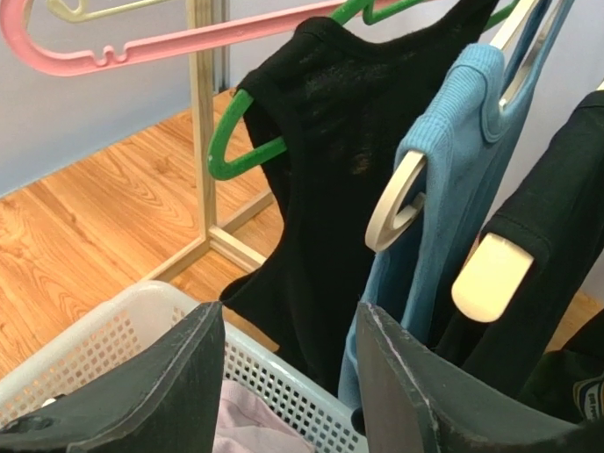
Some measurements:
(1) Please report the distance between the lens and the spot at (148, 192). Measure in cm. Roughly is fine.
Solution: Approximately 90 cm
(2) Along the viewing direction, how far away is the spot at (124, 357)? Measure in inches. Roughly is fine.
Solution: Approximately 25 in
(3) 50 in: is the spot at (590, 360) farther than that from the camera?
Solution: Nope
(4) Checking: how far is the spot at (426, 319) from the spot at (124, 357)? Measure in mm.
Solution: Approximately 398 mm
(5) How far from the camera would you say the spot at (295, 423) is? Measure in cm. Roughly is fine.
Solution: Approximately 59 cm
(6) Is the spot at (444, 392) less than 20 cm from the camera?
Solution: Yep
